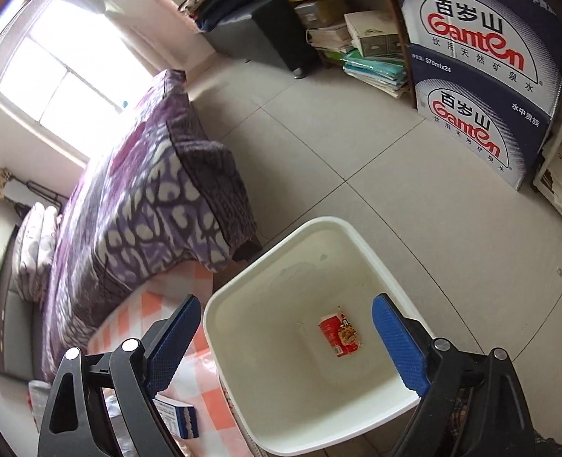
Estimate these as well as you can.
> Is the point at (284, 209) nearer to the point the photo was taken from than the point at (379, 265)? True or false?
False.
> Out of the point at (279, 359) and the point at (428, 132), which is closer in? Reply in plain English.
Should be the point at (279, 359).
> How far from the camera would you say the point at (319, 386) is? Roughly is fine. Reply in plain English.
Somewhere near 0.36 m.
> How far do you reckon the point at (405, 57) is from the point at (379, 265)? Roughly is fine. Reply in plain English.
Around 0.54 m.
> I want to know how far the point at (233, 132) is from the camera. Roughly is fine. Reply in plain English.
Around 0.93 m.
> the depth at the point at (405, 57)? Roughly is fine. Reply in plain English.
0.39 m.
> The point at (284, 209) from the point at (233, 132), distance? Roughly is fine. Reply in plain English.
I'd say 0.51 m.
